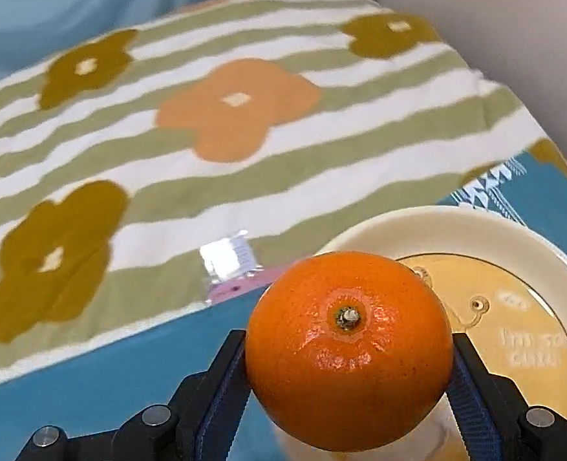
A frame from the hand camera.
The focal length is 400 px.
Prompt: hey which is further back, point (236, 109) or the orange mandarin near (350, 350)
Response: point (236, 109)

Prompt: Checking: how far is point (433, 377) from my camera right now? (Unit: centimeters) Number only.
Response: 8.9

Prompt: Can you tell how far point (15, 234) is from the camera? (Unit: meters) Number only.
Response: 0.563

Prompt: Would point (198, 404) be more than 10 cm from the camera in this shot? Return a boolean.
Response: False

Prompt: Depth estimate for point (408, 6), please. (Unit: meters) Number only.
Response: 1.052

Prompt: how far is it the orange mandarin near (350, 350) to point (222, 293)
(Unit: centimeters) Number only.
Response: 38.8

